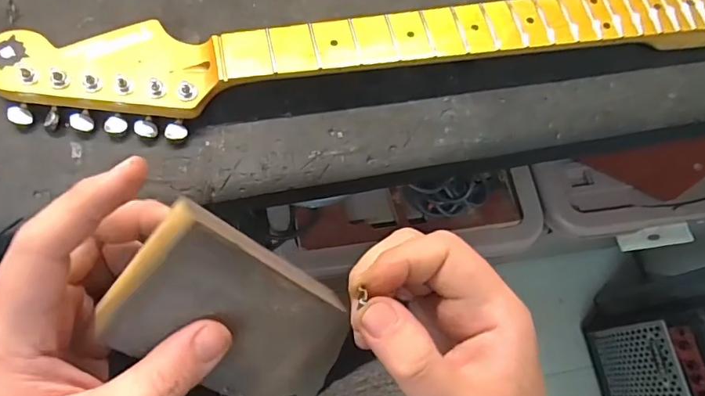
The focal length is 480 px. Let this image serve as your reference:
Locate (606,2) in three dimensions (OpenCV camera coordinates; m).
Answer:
(0.208, -0.161, 0.439)

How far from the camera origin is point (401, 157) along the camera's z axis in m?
0.391

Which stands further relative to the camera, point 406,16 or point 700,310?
point 700,310

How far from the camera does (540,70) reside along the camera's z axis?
42.8cm

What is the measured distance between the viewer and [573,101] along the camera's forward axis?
17.22 inches

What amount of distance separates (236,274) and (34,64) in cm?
26.7

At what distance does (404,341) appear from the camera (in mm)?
209

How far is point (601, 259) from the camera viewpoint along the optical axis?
114.3 centimetres

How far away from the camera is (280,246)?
0.725 metres

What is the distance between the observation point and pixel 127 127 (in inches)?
14.05

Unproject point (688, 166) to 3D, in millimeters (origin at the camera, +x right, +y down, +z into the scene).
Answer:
(508, -45, 810)

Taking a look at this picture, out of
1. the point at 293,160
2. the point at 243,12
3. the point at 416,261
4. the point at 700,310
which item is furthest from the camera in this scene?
the point at 700,310

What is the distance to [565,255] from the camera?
46.53 inches

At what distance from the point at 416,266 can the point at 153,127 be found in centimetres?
24.5

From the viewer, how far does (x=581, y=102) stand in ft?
1.441

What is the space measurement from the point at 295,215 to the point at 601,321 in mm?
783

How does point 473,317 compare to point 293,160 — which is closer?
point 473,317

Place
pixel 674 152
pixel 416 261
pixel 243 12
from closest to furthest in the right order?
pixel 416 261 → pixel 243 12 → pixel 674 152

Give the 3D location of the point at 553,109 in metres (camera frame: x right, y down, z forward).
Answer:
(0.165, -0.072, 0.431)

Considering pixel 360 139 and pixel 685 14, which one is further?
pixel 685 14

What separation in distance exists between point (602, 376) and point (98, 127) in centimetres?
114.5

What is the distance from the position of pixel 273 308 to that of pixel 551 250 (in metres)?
1.096

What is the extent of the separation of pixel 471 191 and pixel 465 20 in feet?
1.215
